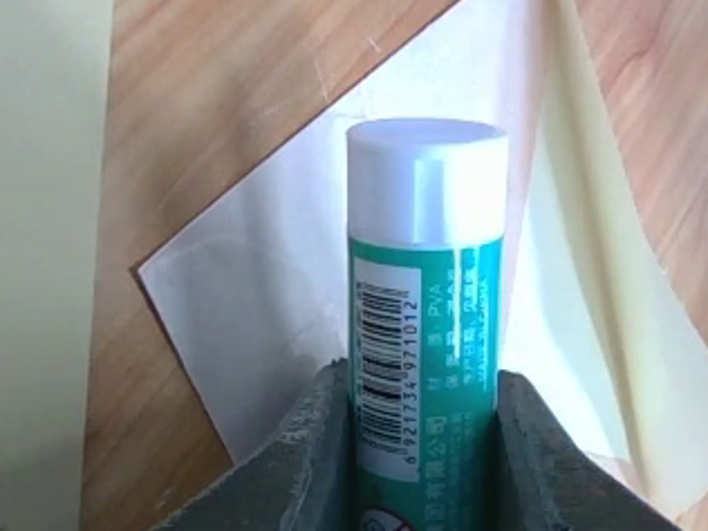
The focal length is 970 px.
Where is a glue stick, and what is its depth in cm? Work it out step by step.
Pixel: (426, 166)
Opposite edges: (352, 401), (494, 401)
Apparent size = 494 − 352 = 142 px
True size ≈ 1.7 cm
Distance = focal length × true size ÷ apparent size = 970 × 1.7 ÷ 142 = 11.6 cm
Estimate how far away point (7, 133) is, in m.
0.10
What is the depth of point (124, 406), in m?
0.12
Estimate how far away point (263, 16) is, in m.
0.13
